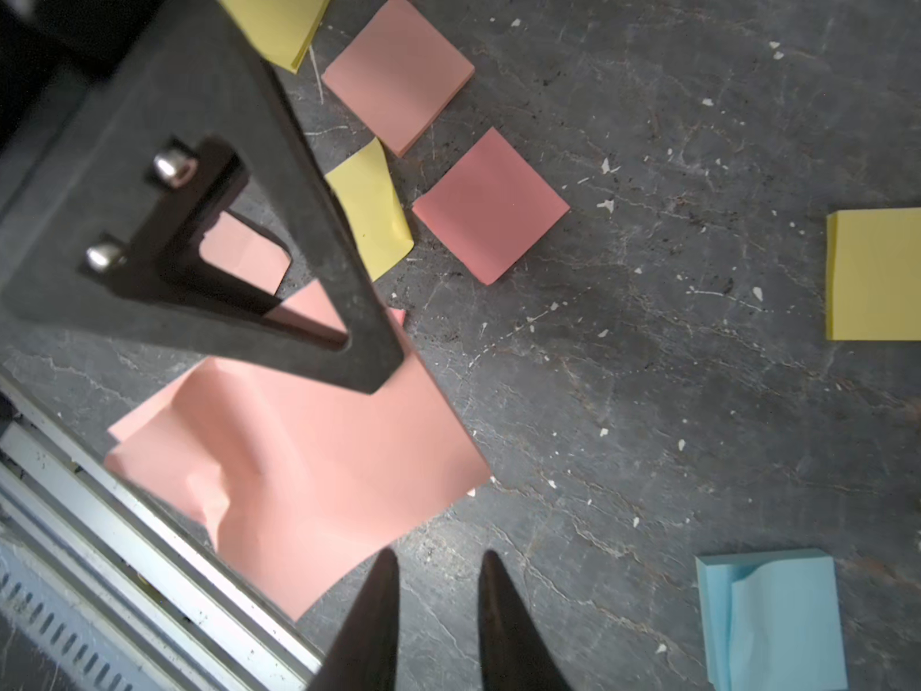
(1) Is the yellow square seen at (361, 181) farther than 20 in from the gripper's fingertips by straight-line distance?
Solution: Nope
(2) Direction to move the pink page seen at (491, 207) so it's aligned with the gripper (right/left, image frame)?
Solution: Left
(3) robot gripper, avoid the pink page: which vertical image direction?
Solution: Down
